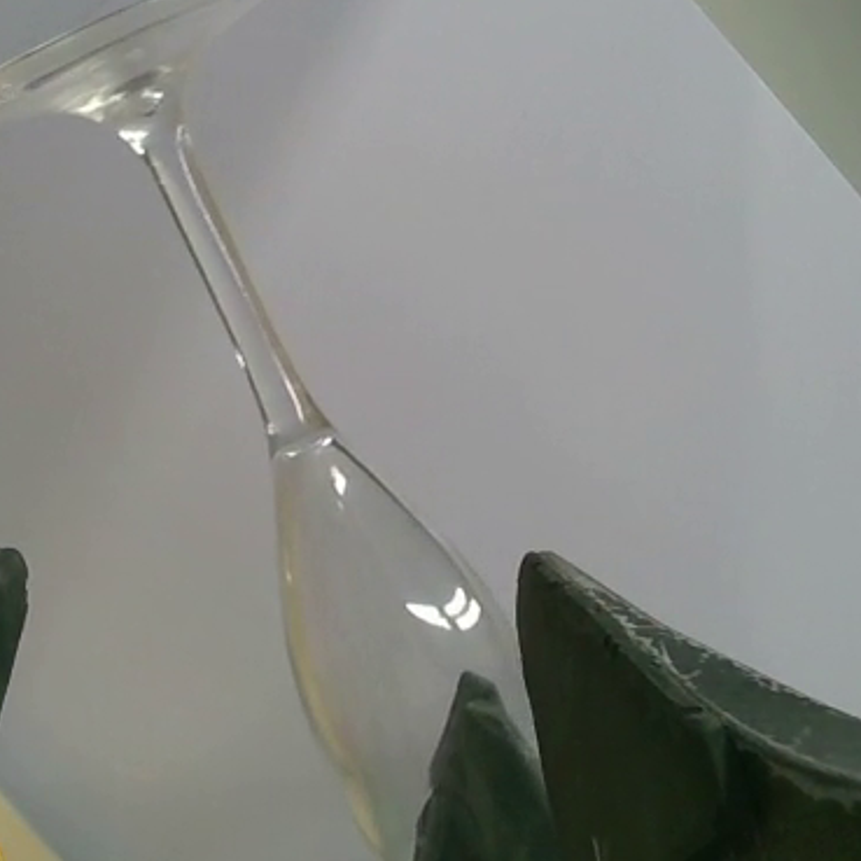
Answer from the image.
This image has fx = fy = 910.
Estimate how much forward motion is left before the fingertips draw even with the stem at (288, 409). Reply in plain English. In the gripper's forward direction, the gap from the tips to the stem at (288, 409) measures 4.6 centimeters.
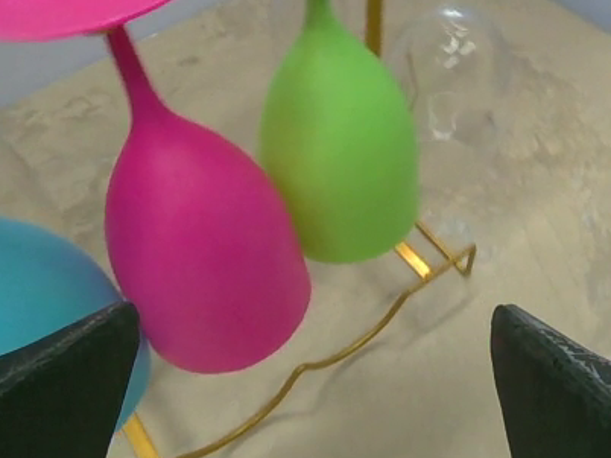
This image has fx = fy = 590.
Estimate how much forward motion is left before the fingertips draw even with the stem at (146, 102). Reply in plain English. In the gripper's forward direction, the gap from the tips to the stem at (146, 102) measures 8.9 centimeters.
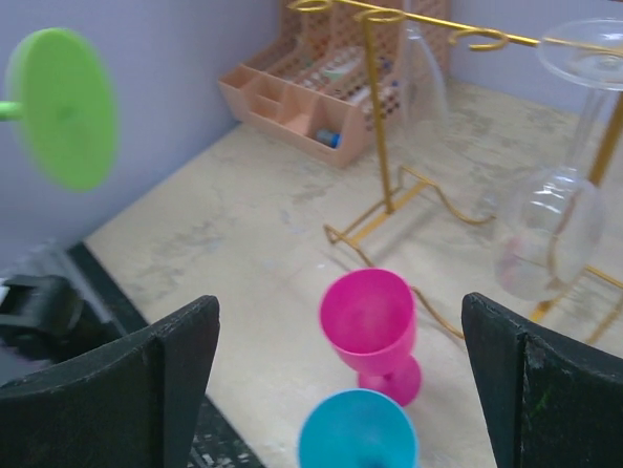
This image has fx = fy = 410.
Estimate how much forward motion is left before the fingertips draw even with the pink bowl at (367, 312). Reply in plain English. In the gripper's forward direction, the gap from the tips to the pink bowl at (367, 312) measures 13.1 centimeters.
